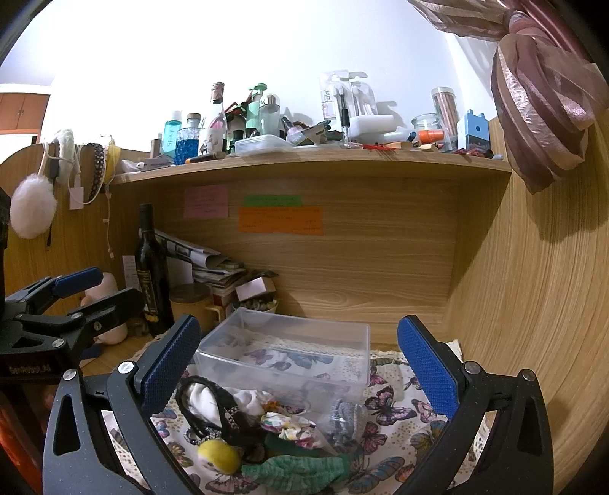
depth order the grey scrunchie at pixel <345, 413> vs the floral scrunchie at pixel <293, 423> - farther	grey scrunchie
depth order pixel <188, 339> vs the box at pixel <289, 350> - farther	box at pixel <289, 350>
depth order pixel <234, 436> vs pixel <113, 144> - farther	pixel <113, 144>
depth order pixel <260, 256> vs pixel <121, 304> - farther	pixel <260, 256>
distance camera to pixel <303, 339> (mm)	457
